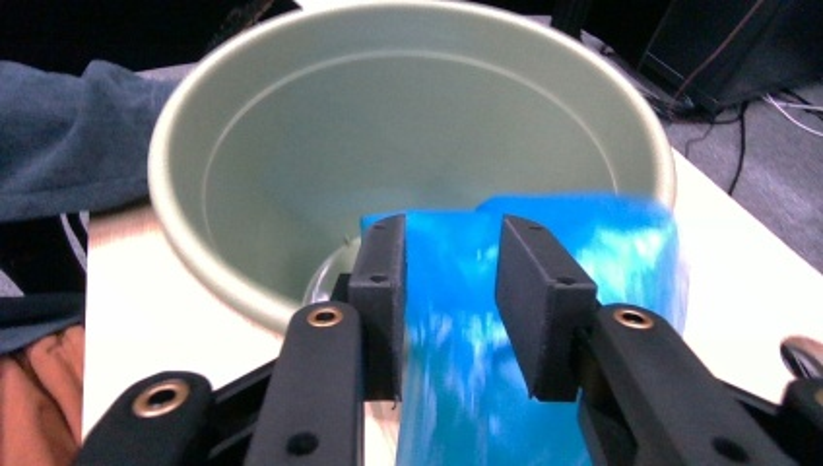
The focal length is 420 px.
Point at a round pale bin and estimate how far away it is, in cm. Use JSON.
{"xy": [379, 107], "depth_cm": 26.4}
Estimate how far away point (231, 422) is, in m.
0.06
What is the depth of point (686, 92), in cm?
144.7
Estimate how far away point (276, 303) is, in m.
0.13
